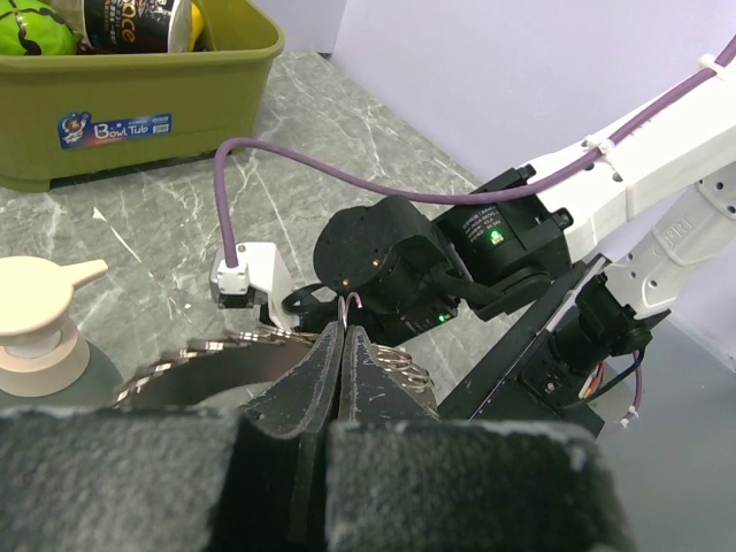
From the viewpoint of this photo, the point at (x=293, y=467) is 4.8 centimetres away.
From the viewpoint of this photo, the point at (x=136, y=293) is 46.6 centimetres away.
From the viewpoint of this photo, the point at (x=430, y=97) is 89.6 centimetres away.
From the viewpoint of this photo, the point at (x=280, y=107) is 78.5 centimetres away.
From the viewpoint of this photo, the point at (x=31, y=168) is 47.7 centimetres away.
